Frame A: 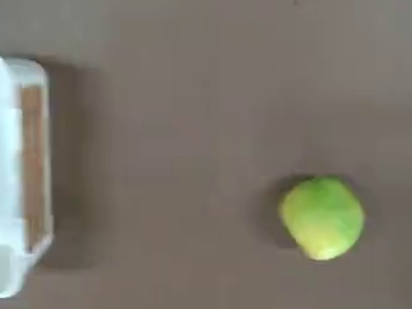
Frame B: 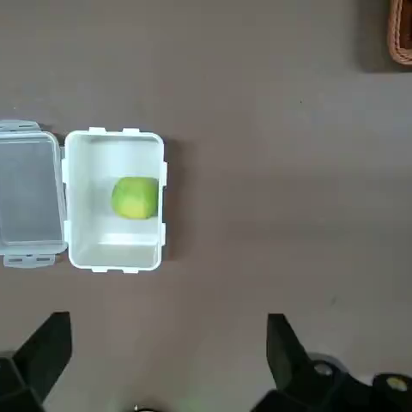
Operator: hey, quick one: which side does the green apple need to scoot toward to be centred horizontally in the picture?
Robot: right
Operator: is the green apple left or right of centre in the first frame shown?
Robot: right
